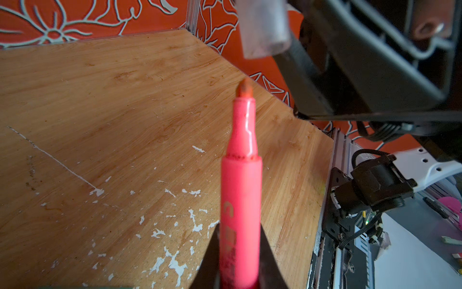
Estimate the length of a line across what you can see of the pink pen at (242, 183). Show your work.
Real size ≈ 1.4 cm
Edges: (221, 183), (261, 184)
Apparent size = √((261 − 221)² + (184 − 183)²) = 40 px
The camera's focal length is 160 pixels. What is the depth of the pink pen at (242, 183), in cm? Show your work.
Distance = focal length × real size / apparent size = 160 × 1.4 / 40 = 5.6 cm
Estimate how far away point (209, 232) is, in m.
0.265
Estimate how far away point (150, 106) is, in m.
0.374
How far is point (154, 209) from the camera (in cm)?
25.7
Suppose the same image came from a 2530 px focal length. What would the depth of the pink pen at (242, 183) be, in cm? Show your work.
Distance = focal length × real size / apparent size = 2530 × 1.4 / 40 = 88.5 cm
